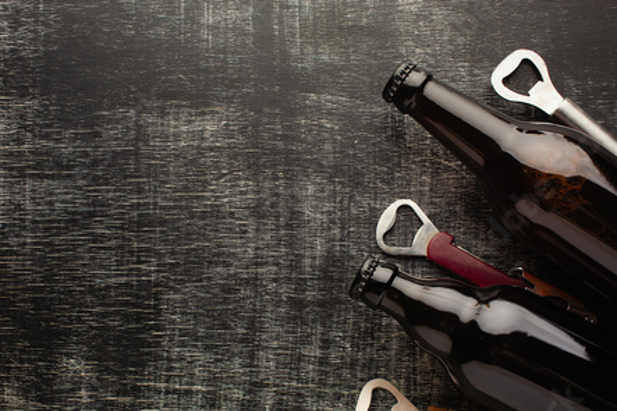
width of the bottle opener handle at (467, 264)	16mm.
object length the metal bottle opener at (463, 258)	161mm.
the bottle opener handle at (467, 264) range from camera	490mm.
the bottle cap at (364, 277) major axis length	30mm.
